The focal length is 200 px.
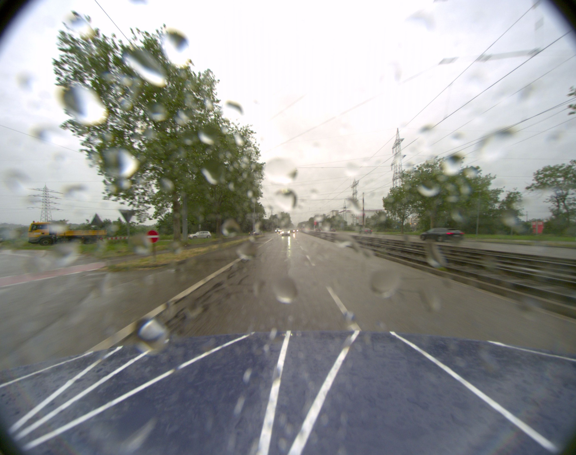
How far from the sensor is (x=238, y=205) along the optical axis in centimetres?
2673

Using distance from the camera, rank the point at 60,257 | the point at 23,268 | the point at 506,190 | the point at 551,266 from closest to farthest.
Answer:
the point at 551,266, the point at 23,268, the point at 60,257, the point at 506,190

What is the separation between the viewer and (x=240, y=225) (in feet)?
205

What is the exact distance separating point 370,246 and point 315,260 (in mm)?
8919

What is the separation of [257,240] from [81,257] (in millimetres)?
17003

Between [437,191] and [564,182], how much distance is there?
80.1 ft

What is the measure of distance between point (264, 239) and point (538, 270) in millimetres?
24547

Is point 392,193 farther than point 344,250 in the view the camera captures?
Yes

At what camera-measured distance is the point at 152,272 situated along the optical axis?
26.9ft

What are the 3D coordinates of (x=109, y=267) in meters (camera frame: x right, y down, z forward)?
(-8.52, 1.78, 9.56)

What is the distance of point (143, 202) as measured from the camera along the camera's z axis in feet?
56.1

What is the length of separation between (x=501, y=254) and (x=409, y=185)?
3449 cm

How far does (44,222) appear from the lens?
2471cm

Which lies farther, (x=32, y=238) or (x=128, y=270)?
(x=32, y=238)

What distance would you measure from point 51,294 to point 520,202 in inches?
2709

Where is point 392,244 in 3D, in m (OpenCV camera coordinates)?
(10.00, 1.38, 19.61)

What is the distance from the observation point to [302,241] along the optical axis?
23.9 m

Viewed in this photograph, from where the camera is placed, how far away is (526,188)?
37.7 m

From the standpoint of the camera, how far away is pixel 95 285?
6.50m

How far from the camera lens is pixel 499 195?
46.4 metres

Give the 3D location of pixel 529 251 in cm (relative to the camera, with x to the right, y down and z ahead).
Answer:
(1549, 143, 1305)

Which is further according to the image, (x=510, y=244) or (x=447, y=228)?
(x=447, y=228)

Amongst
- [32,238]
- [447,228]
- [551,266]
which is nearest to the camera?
[551,266]
